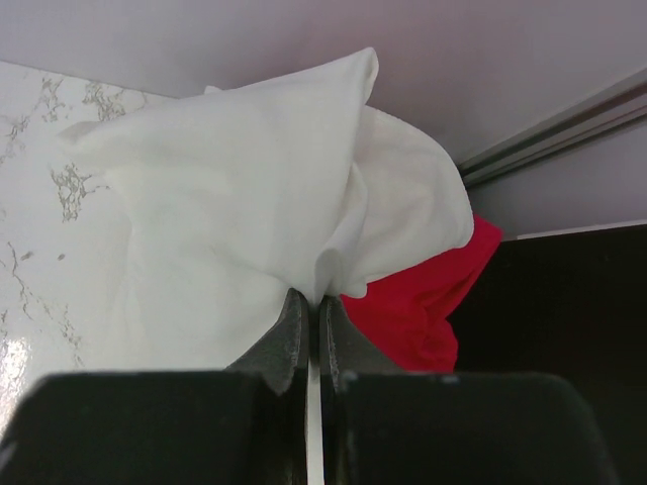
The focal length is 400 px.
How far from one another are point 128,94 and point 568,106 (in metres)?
0.409

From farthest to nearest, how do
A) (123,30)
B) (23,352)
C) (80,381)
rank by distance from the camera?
(23,352) > (123,30) > (80,381)

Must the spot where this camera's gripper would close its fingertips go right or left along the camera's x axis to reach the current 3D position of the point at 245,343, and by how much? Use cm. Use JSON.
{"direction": "left", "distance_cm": 2.9}

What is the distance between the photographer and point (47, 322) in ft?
1.121

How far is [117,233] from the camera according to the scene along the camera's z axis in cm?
36.7

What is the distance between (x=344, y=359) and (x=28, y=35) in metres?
0.389

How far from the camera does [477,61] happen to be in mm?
297

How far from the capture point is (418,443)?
0.100 ft

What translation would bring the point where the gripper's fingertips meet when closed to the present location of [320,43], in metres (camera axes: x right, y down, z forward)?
(0.001, -0.171, 0.147)

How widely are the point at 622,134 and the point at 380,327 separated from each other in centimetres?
25.4

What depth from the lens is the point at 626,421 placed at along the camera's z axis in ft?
0.869

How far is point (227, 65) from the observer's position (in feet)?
1.096

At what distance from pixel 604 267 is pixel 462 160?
23.1 cm

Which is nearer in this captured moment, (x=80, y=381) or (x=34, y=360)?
(x=80, y=381)

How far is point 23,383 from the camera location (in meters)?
0.332

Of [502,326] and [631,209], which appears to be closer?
[631,209]

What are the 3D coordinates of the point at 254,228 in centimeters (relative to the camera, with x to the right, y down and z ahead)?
(-2.4, -0.5, 13.9)

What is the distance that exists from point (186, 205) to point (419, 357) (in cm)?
25.4

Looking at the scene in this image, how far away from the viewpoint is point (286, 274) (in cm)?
13.5

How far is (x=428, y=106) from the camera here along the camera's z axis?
0.370 meters

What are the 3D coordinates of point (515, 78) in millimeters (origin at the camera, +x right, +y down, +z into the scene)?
(155, -132, 313)

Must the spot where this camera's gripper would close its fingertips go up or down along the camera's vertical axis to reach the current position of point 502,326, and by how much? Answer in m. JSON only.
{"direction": "down", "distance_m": 0.056}

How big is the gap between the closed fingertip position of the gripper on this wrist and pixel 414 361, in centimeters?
21.5

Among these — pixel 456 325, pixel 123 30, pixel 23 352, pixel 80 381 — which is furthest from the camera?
pixel 456 325

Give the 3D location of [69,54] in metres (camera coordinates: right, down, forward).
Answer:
(-0.218, -0.163, 0.337)

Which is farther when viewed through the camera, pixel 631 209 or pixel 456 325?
pixel 456 325

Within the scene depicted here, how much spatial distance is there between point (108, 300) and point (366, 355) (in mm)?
341
